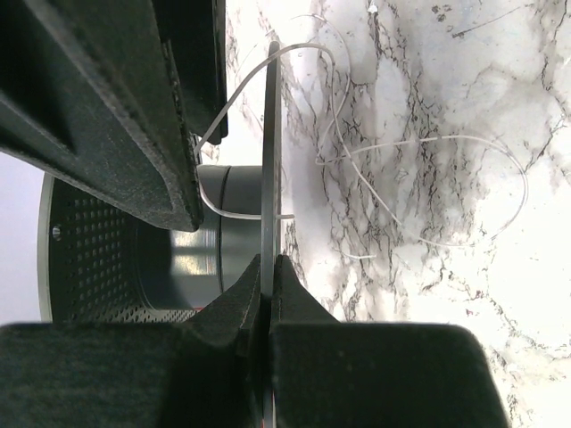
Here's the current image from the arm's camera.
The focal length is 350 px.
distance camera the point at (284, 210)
The camera is 350 millimetres from the point at (284, 210).

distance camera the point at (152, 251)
The camera is 187 millimetres from the point at (152, 251).

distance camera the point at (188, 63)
The camera is 102 millimetres from the point at (188, 63).

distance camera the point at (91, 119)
The camera is 62 millimetres from the point at (91, 119).

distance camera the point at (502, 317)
The camera is 247 millimetres from the point at (502, 317).

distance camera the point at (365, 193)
The camera is 291 millimetres from the point at (365, 193).

